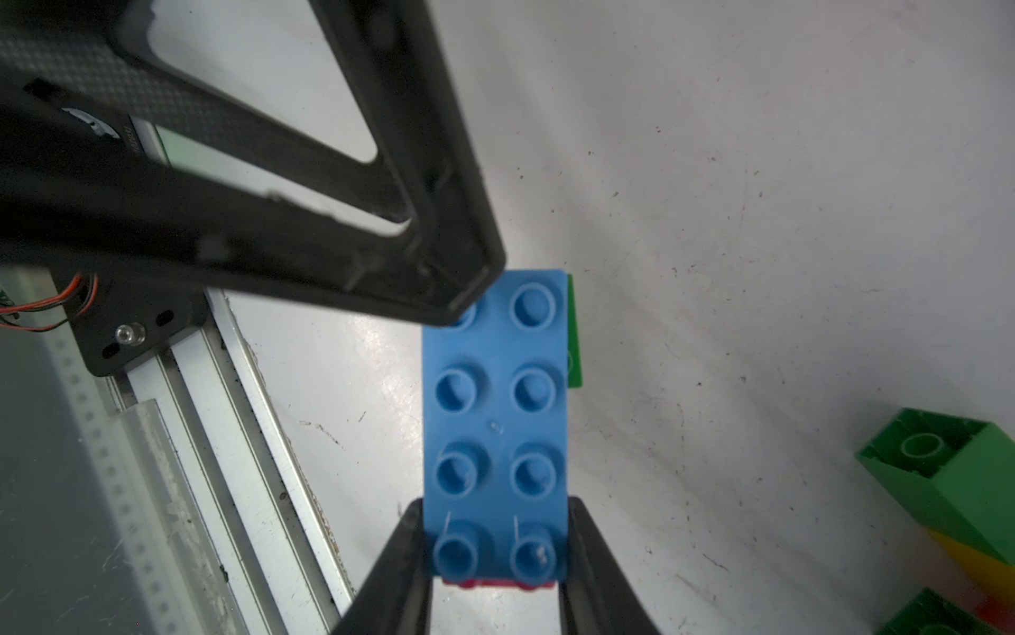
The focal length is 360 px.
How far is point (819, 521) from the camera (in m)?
0.165
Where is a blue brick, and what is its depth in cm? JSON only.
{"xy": [495, 360], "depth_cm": 7.7}
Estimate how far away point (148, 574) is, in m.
0.190
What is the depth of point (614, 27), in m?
0.187
